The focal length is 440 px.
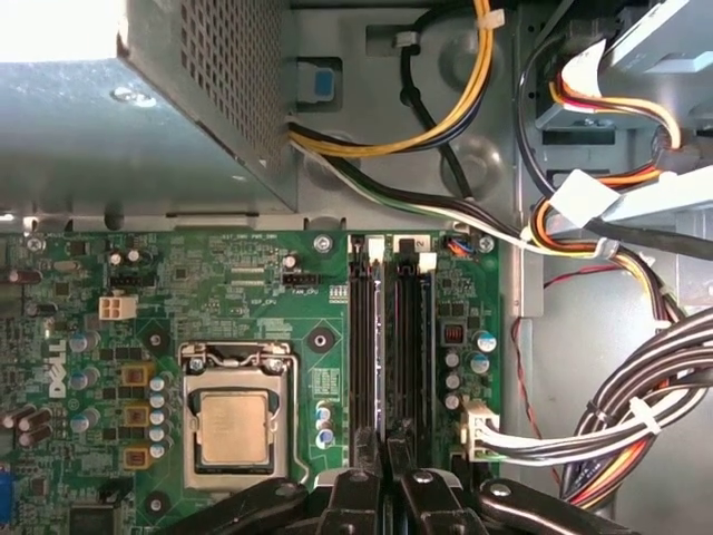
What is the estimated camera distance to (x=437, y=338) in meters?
0.19

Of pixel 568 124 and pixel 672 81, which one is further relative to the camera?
pixel 568 124

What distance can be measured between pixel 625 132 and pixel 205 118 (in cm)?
19.6

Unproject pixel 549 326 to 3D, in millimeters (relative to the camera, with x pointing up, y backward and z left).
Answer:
(-25, -212, -94)

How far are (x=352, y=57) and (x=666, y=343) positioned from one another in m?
0.18

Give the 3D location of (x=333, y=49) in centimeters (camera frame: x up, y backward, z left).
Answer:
(10.8, -21.2, 1.0)

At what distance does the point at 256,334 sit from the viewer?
0.658 feet

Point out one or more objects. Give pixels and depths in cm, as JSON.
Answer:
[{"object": "green motherboard", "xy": [256, 278], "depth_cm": 20.1}, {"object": "grey perforated-metal power supply box", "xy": [166, 124], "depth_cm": 8.5}, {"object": "white connector", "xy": [479, 426], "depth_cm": 17.5}, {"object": "square silver processor", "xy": [235, 429], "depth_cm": 19.5}]

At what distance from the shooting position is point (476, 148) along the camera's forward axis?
0.21m

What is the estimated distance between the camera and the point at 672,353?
141mm

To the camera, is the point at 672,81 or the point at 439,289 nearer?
the point at 672,81

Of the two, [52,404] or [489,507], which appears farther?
[52,404]

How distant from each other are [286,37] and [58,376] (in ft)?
0.60

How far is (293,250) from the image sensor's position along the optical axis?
201 mm

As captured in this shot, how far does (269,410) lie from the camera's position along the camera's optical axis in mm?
196

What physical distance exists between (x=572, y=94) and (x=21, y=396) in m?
0.26

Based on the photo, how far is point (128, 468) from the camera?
0.20 m

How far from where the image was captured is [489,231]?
0.624 ft
